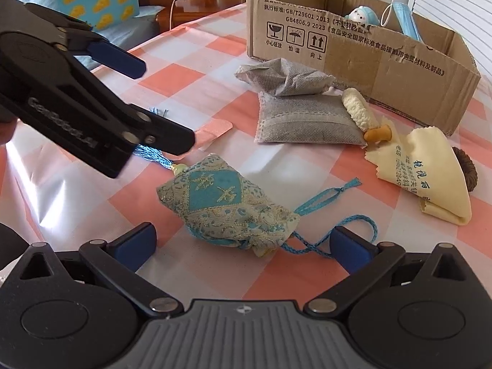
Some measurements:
Taking the yellow cloth at (430, 177) as the fixed target, in which direction, right or left, must the patterned sachet travel within the frame?
(A) left
(B) right
Answer: (B)
Relative to the patterned sachet, is the cardboard box at (415, 76) on the left or the right in the image?
(A) left
(B) right
Answer: (B)
Quick one: is the cardboard box at (415, 76) closer to the lens than the patterned sachet, or farther?
(A) closer
(B) farther
Answer: (B)
I need to know whether the patterned sachet is too wide for fingers that open to 30 mm. Is it?
(A) No
(B) Yes
Answer: (B)
Judging by the image, which way, down or up, should the cardboard box at (415, 76) go to reach the patterned sachet?
(A) up
(B) down
Answer: (B)
